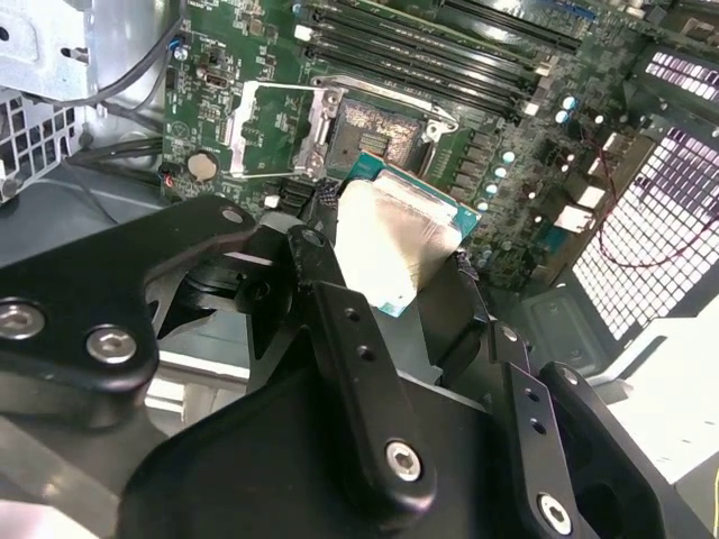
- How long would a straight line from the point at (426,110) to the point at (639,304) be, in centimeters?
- My estimate is 17.7 cm.
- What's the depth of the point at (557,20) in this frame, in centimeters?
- Estimated at 26.4 cm.
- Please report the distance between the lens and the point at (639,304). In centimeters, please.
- The depth is 25.6 cm.
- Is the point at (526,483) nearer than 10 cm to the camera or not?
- Yes.
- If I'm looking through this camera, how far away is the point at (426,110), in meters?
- Roughly 0.296 m.
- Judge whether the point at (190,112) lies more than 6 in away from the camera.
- Yes.
